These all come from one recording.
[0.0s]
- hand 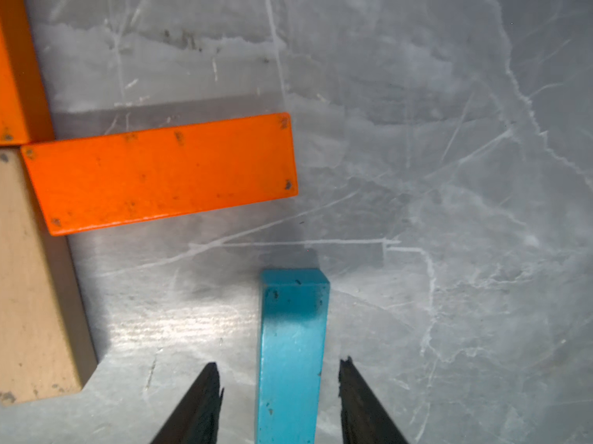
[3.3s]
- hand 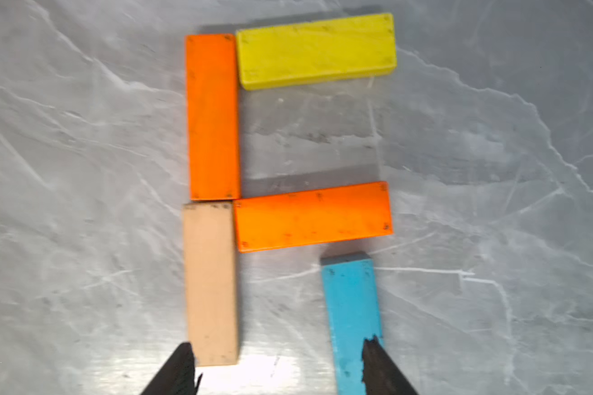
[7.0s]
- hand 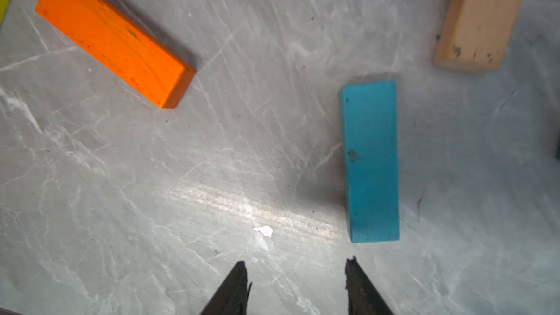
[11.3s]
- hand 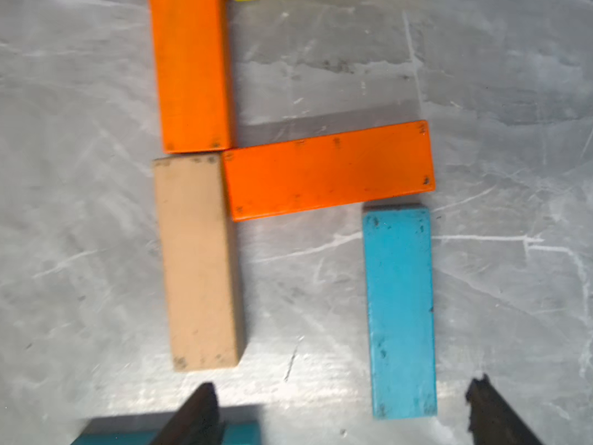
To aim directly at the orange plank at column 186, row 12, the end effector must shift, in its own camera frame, up.
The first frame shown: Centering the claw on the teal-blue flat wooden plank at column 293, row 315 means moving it 0.005 m to the right and 0.007 m up.
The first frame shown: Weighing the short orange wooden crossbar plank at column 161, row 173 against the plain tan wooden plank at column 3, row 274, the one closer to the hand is the short orange wooden crossbar plank.
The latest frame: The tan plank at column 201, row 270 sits 0.165 m from the camera.
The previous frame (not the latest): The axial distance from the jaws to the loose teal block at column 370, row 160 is 0.047 m.
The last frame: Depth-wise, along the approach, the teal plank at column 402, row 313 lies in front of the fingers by 0.065 m.
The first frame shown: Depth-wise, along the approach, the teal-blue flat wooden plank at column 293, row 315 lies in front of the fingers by 0.022 m.
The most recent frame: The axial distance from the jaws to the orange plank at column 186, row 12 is 0.108 m.
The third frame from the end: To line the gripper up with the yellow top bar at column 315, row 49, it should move 0.019 m to the right and 0.075 m up.
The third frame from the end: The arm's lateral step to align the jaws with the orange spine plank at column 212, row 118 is 0.041 m to the left.
